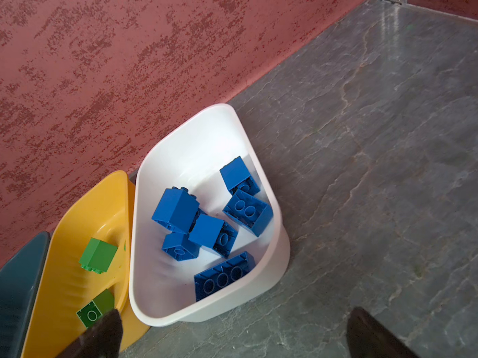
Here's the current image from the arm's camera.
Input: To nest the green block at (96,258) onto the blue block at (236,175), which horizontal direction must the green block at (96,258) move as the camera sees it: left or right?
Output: right
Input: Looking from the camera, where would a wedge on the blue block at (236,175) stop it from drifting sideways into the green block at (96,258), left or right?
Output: left
